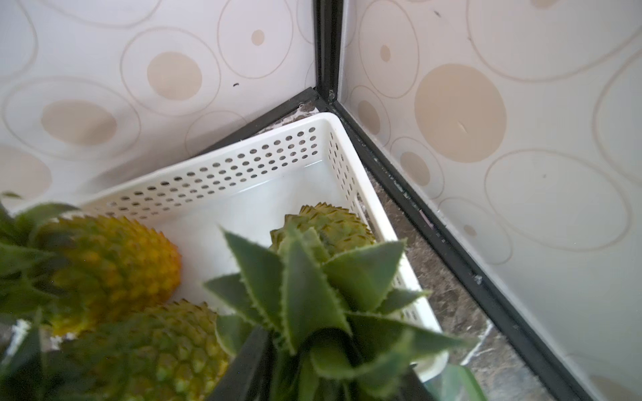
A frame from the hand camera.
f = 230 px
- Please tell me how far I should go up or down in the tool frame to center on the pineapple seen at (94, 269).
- Move 3.8 cm down.
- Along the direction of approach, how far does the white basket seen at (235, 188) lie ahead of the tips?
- Approximately 21.9 cm.
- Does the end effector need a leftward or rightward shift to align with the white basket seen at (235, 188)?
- The white basket seen at (235, 188)? left.
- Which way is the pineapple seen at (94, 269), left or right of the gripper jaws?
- My answer: left.
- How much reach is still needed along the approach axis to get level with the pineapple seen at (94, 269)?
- I'd say 7.2 cm.
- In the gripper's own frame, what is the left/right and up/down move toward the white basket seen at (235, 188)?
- Go 11.8 cm left and 3.8 cm down.
